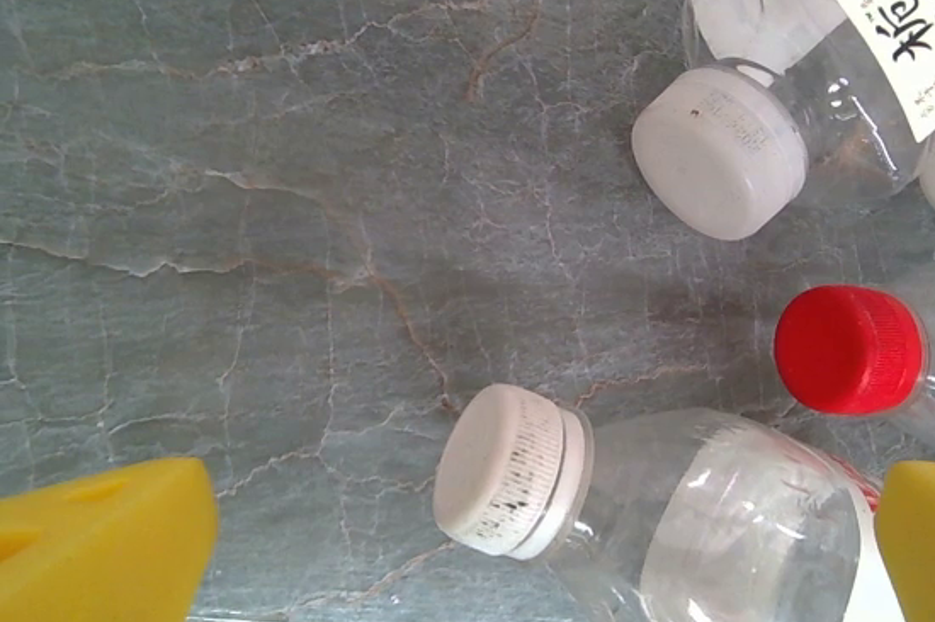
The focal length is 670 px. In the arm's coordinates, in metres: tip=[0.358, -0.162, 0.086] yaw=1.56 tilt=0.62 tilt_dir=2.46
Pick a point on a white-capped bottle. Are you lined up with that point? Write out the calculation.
White-capped bottle: pixel (510, 466)
Going straight down, the gripper lands at: (467, 431)
Error right in the picture ≈ 0.006 m
Error up in the picture ≈ -0.005 m
Picture right, in the arm's axes = (cos(yaw), sin(yaw)) = (cos(1.56), sin(1.56)) = (0.011, 1.000)
Picture up, in the arm's axes = (-sin(yaw), cos(yaw)) = (-1.000, 0.011)
Move = error right × picture right + error up × picture up = 0.006 × (0.011, 1.000) + (-0.005) × (-1.000, 0.011) = (0.005, 0.006) m
Target = tip + move = (0.358, -0.162) + (0.005, 0.006) = (0.363, -0.156) m
Distance to move = √(0.005² + 0.006²) = 0.008 m
Lined up (within 0.02 m)? 0.008 < 0.02, so yes
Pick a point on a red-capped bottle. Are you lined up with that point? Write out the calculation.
Red-capped bottle: pixel (850, 349)
Going straight down, the gripper lands at: (467, 431)
Error right in the picture ≈ 0.089 m
Error up in the picture ≈ 0.011 m
Picture right, in the arm's axes = (cos(yaw), sin(yaw)) = (cos(1.56), sin(1.56)) = (0.011, 1.000)
Picture up, in the arm's axes = (-sin(yaw), cos(yaw)) = (-1.000, 0.011)
Move = error right × picture right + error up × picture up = 0.089 × (0.011, 1.000) + 0.011 × (-1.000, 0.011) = (-0.010, 0.089) m
Target = tip + move = (0.358, -0.162) + (-0.010, 0.089) = (0.348, -0.073) m
Distance to move = √((-0.010)² + 0.089²) = 0.090 m
Lined up (within 0.02 m)? 0.090 ≥ 0.02, so no
